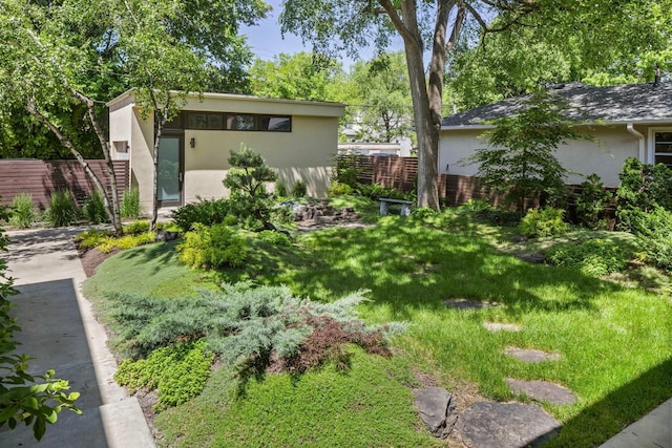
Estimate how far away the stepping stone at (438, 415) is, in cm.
314.1
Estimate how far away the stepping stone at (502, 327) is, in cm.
471.1
